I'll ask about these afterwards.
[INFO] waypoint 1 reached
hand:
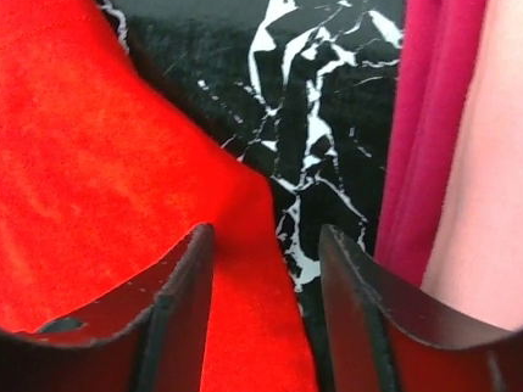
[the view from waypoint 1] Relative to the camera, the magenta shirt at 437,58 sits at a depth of 12.3 cm.
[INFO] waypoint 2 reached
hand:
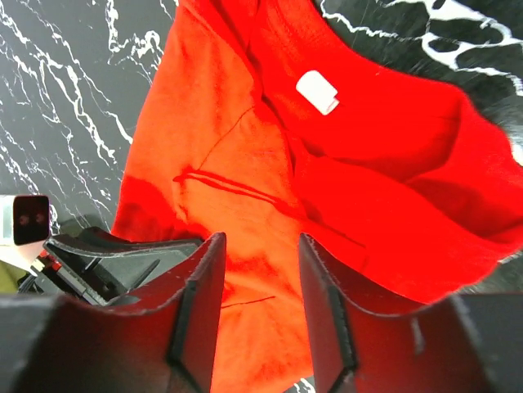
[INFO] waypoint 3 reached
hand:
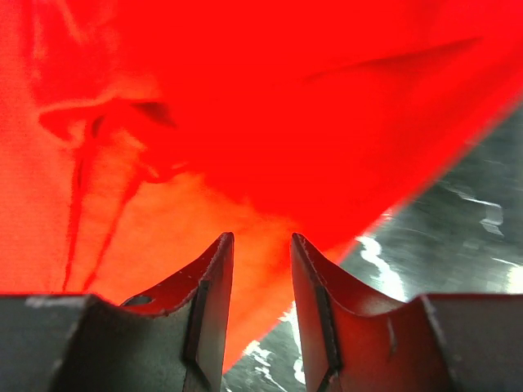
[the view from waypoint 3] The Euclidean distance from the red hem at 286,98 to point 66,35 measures 10.6 cm.
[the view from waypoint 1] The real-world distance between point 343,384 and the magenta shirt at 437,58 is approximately 8.4 cm.
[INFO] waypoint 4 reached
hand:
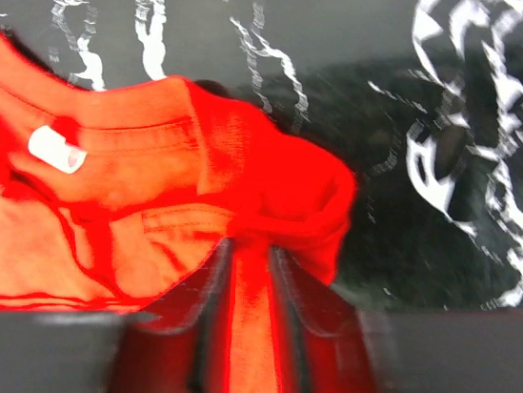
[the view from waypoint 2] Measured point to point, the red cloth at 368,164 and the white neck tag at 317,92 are 5.3 cm apart.
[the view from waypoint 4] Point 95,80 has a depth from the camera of 16.7 cm.
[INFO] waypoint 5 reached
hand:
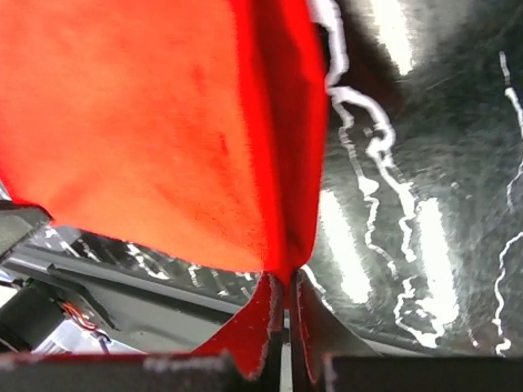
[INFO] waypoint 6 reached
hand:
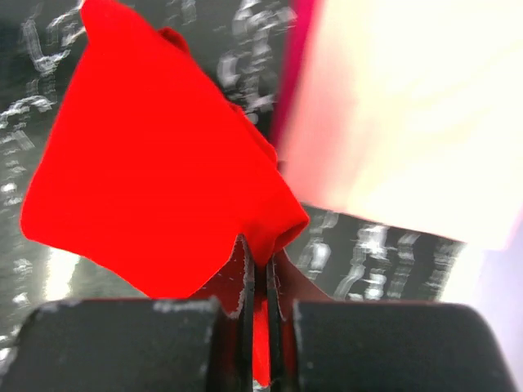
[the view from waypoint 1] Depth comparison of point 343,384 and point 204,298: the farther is point 204,298.
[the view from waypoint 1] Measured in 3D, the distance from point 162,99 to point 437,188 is 8.6 cm.
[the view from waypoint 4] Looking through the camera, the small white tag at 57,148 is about 16.5 cm away.
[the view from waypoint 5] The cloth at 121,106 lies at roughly 18.9 cm from the camera.
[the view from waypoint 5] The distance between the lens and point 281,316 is 9.9 cm.
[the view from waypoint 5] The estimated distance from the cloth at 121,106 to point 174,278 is 17.5 cm.
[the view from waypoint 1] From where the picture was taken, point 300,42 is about 14.3 cm away.
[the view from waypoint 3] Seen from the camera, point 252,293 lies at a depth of 20.4 cm.
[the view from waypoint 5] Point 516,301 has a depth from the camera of 16.2 cm.
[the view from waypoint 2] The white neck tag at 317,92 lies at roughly 19.3 cm from the camera.
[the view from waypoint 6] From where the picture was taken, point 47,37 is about 26.0 cm away.
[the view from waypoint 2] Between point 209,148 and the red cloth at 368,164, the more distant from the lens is point 209,148.
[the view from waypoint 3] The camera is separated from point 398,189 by 14.8 cm.
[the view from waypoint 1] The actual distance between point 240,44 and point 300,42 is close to 1.9 cm.
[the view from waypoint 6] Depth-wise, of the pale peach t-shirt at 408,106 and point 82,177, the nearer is point 82,177.
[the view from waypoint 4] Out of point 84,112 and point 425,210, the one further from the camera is point 84,112.
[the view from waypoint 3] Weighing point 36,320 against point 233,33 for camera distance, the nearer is point 36,320.
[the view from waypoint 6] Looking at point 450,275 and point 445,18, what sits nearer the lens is point 445,18.
